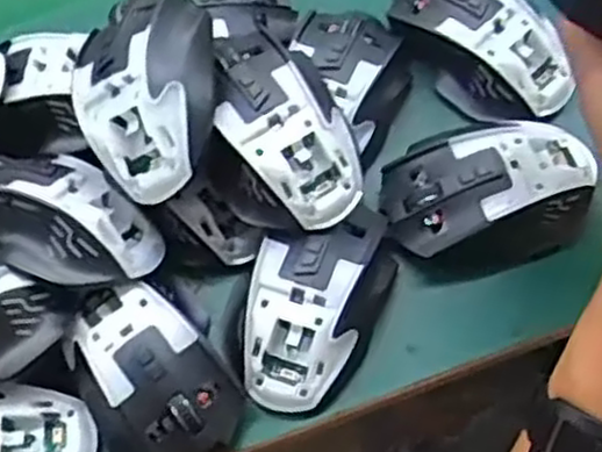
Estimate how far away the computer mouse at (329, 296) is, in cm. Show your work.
Endpoints: (360, 202), (284, 415)
Real size ~ 11.5 cm
Size in pixels = sqrt((360 - 284)**2 + (415 - 202)**2) = 226 px
Focal length ~ 850 px
Depth = focal length * real size / size in pixels = 850 * 11.5 / 226 = 43.3 cm
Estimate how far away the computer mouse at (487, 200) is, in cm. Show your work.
Endpoints: (380, 212), (596, 160)
Real size ~ 11.9 cm
Size in pixels = sqrt((596 - 380)**2 + (212 - 160)**2) = 222 px
Depth = focal length * real size / size in pixels = 850 * 11.9 / 222 = 45.6 cm
